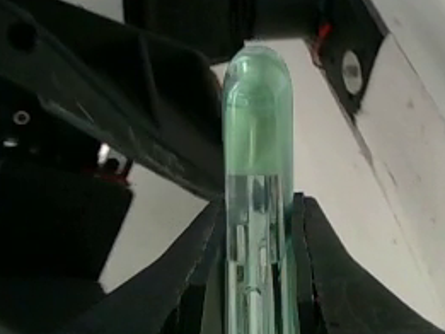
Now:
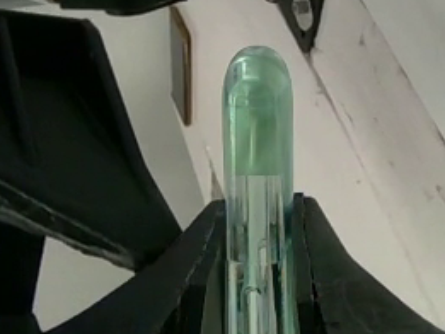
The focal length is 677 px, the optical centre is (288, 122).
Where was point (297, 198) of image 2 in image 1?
on the gripper
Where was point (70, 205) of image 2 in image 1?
moved
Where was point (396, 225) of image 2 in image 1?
[435, 281]
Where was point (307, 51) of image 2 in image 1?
[352, 113]
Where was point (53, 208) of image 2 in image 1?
moved
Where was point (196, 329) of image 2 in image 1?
on the gripper
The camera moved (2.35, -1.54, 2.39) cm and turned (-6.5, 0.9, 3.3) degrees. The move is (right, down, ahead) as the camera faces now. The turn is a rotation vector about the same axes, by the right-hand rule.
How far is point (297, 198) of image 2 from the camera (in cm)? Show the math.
Same point in image 1: it moves with the camera, so can't triangulate
Depth by eye: about 13.7 cm
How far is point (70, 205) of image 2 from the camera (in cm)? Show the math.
Same point in image 1: it moved, so can't triangulate
Depth by eye: about 13.2 cm
